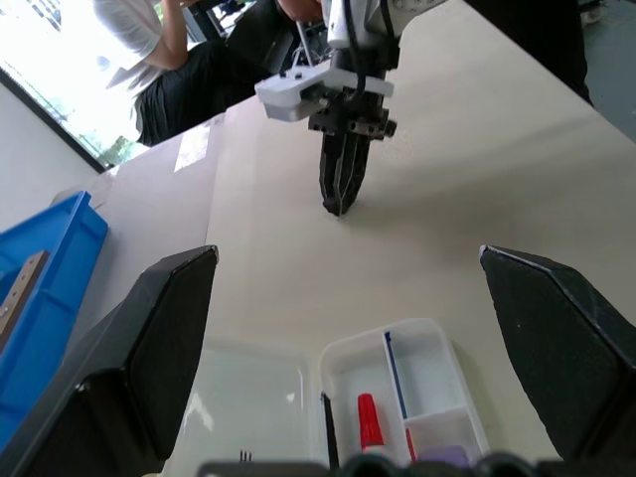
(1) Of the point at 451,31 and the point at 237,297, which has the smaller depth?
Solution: The point at 237,297
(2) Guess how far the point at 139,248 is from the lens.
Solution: 499 millimetres
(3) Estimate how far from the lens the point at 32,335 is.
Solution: 388 millimetres
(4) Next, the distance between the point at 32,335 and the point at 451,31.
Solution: 599 millimetres
